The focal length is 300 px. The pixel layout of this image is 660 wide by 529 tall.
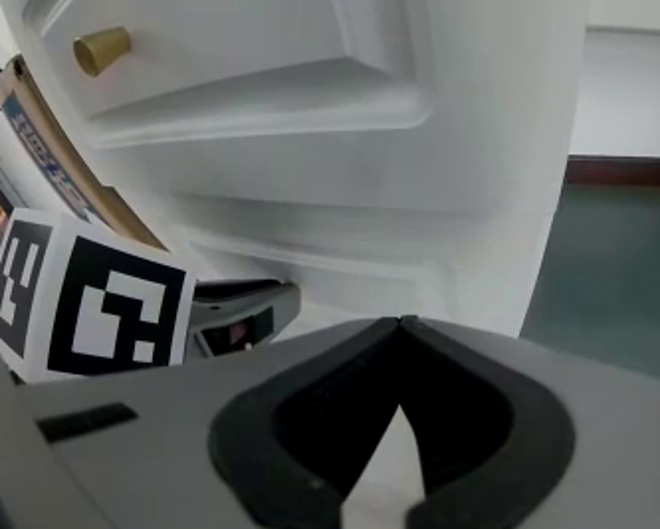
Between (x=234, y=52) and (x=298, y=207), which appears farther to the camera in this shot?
(x=298, y=207)

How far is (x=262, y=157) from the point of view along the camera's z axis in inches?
5.46

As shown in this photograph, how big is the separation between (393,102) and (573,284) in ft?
2.243

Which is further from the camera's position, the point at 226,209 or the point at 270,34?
the point at 226,209

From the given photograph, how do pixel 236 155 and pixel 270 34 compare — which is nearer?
pixel 270 34

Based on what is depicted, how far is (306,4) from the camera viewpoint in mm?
71

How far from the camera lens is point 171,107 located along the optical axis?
0.467 feet

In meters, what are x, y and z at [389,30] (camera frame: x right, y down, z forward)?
(0.015, -0.069, 0.070)

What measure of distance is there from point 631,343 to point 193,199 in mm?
748

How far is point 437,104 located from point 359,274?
15.3cm

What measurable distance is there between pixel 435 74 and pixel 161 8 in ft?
0.377

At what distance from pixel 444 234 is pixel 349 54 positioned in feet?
0.346

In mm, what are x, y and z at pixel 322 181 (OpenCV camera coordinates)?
(-4, -38, 136)

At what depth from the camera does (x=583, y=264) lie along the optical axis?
0.546 metres

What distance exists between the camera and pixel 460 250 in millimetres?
160

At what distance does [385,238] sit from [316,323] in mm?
209

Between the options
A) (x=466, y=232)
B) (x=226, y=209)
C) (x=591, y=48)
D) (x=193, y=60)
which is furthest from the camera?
(x=591, y=48)

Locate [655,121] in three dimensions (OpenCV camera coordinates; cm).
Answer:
(79.0, -29.8, 40.5)

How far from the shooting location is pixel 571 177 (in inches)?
25.18

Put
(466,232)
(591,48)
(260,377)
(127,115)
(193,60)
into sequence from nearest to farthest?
1. (260,377)
2. (193,60)
3. (466,232)
4. (127,115)
5. (591,48)

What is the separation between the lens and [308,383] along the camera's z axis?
3.08 inches

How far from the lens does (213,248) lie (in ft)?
0.975

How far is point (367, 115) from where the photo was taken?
0.323ft
